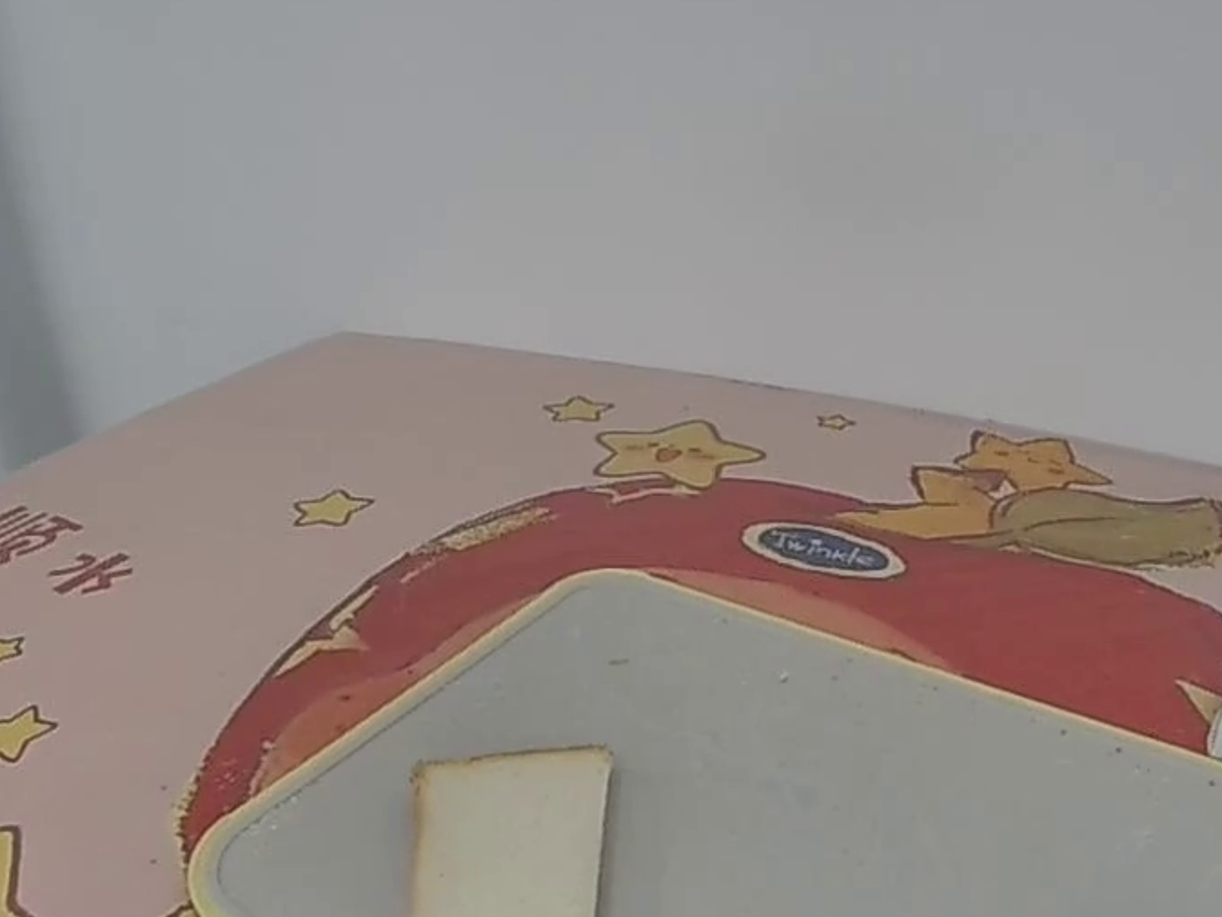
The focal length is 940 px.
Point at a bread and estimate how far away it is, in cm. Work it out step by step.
Location: (514, 870)
Edges: (412, 874), (600, 880)
Size in the image = √((600 − 412)² + (880 − 874)²) = 188 px
Actual size ≈ 4.5 cm
Depth = focal length × actual size / size in the image = 940 × 4.5 / 188 = 22.5 cm
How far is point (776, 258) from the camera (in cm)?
50.2
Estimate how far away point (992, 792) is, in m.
0.244
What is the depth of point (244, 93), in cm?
64.5
